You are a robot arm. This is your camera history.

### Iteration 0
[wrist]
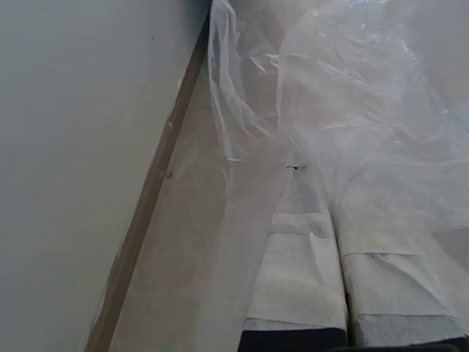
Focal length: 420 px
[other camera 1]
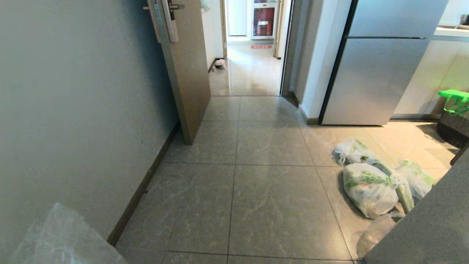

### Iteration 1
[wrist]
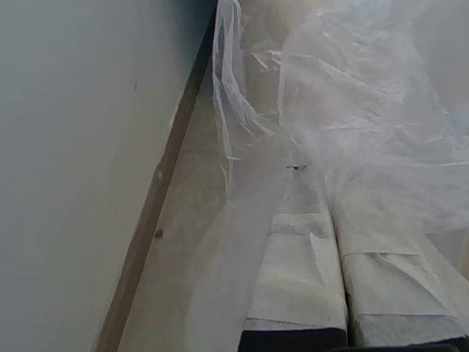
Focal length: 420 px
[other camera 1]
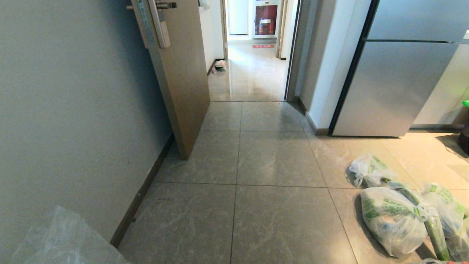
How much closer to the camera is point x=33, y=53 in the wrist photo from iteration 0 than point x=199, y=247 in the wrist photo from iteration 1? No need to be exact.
349 millimeters
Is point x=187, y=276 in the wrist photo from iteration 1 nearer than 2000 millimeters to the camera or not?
yes
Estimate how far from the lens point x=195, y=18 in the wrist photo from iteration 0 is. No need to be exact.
1424 millimeters
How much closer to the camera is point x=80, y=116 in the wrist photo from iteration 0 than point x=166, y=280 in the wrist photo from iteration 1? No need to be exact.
176 millimeters
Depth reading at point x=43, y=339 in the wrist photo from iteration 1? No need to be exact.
622 millimeters
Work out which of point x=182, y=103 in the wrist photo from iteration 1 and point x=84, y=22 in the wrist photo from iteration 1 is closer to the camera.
point x=84, y=22 in the wrist photo from iteration 1
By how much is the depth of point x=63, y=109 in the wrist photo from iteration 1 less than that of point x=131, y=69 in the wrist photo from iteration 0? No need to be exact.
284 millimeters
